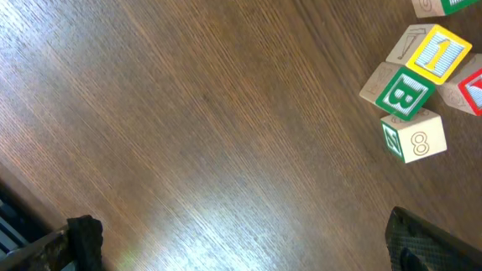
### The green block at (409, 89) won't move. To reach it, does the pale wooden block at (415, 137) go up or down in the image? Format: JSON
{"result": "up"}

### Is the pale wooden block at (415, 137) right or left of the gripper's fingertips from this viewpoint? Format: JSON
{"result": "right"}

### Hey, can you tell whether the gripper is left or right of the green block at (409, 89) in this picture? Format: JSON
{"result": "left"}

